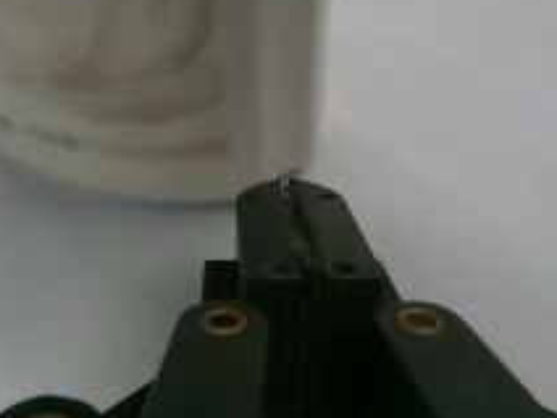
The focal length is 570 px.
which is nearer, the point at x=458, y=159 or the point at x=327, y=406
Answer: point at x=327, y=406
Give an estimate of the distance between the point at x=119, y=169 and the point at x=392, y=1. Report lengths in inches. Number only.
Answer: 4.1
Determine the distance from the point at x=135, y=132 to the point at x=529, y=85. Report lengths in inches. Number only.
Answer: 4.4
Let me know the depth of the point at x=529, y=85. Report lengths in inches. Number only.
Answer: 6.5
